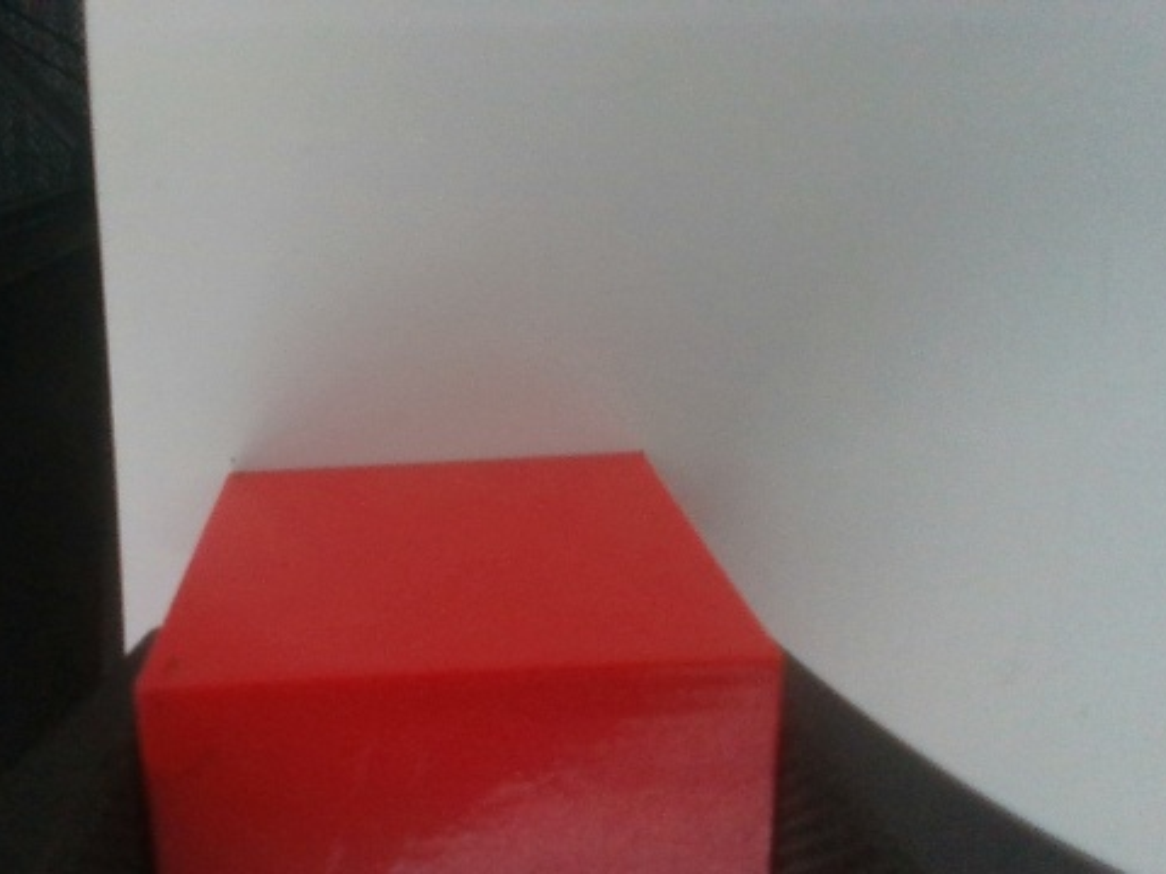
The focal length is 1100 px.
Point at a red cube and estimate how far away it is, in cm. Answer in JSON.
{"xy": [457, 688], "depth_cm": 9.2}
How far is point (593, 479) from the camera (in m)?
0.14
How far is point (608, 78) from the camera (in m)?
0.13
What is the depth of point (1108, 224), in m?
0.14
